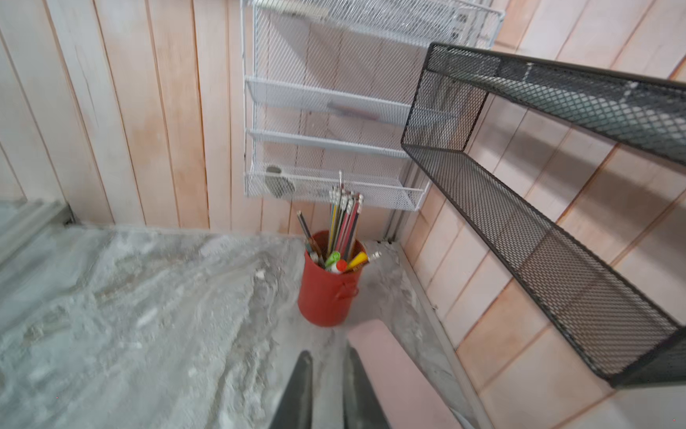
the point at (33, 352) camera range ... 308 mm
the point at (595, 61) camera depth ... 305 mm
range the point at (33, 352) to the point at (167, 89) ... 394 mm
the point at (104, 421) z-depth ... 276 mm
